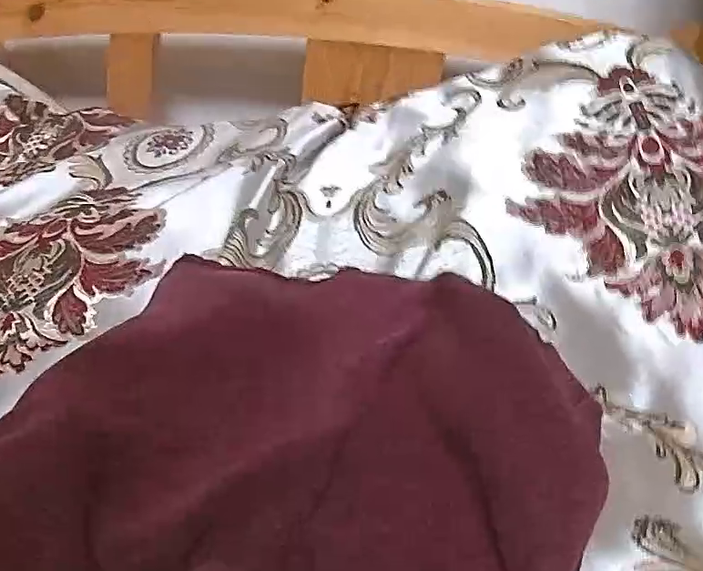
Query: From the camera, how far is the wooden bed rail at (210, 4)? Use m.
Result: 0.570 metres
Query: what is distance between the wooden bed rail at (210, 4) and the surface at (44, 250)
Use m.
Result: 0.298 metres
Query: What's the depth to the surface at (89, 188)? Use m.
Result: 0.477 metres
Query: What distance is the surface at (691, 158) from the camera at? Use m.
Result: 0.364 metres
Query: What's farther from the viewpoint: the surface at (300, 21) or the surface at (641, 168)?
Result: the surface at (300, 21)
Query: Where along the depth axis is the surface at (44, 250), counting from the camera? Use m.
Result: 0.393 metres
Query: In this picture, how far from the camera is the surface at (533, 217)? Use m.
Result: 0.349 metres
